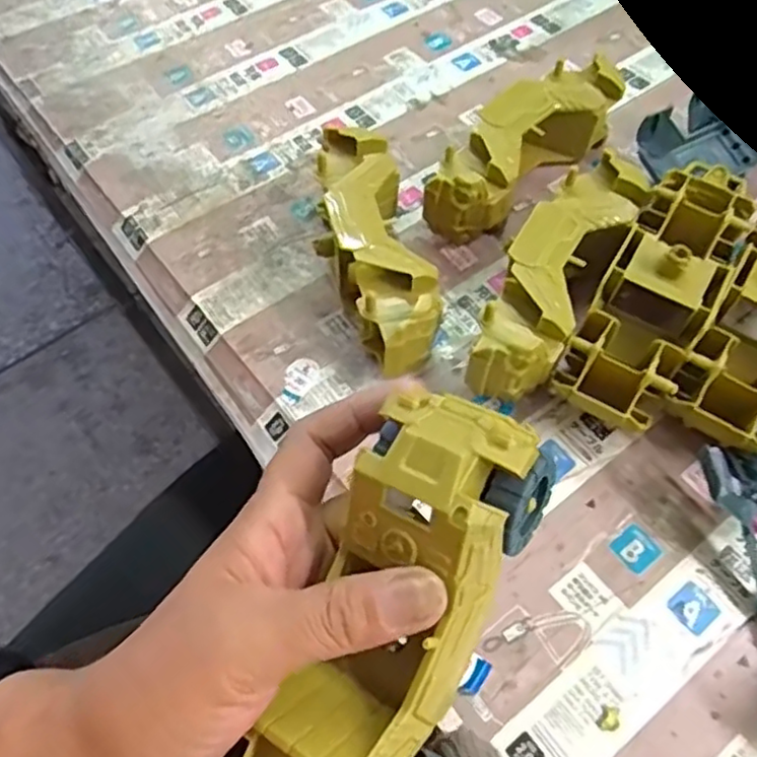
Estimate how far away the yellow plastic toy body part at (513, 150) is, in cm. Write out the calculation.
Endpoints: (428, 225), (615, 67)
Actual size ≈ 16.0 cm
Apparent size = √((615 − 428)² + (225 − 67)²) = 245 px
Focal length ≈ 680 px
Depth = focal length × actual size / apparent size = 680 × 16.0 / 245 = 44.4 cm
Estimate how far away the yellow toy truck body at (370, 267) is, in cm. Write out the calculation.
Endpoints: (326, 127), (419, 367)
Actual size ≈ 15.3 cm
Apparent size = √((419 − 326)² + (367 − 127)²) = 257 px
Depth = focal length × actual size / apparent size = 680 × 15.3 / 257 = 40.5 cm
